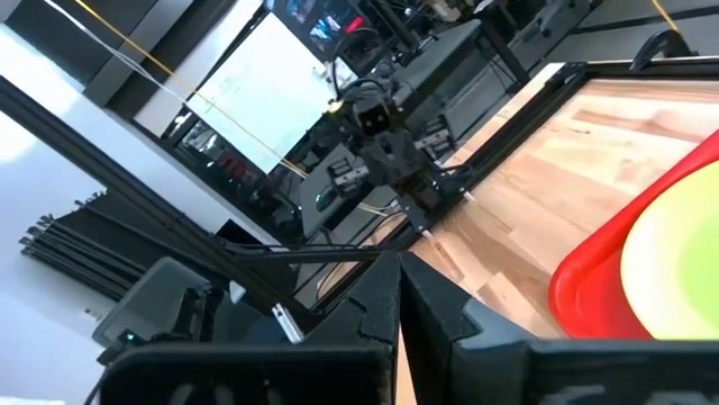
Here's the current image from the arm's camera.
**Determine whether the spot at 590,142 is positioned at a distance of less than 20 cm from the camera.**
no

**Determine whether the spot at 425,185 is positioned at a distance of less than 32 cm from the camera.**
no

**Determine whether the spot at 117,56 is positioned at a distance of less than 400 cm from the camera.**
yes

**Determine whether the spot at 109,340 is positioned at a distance of less than 300 cm from the camera.**
yes

**Determine whether the spot at 20,241 is positioned at a distance of less than 100 cm from the camera.**
no

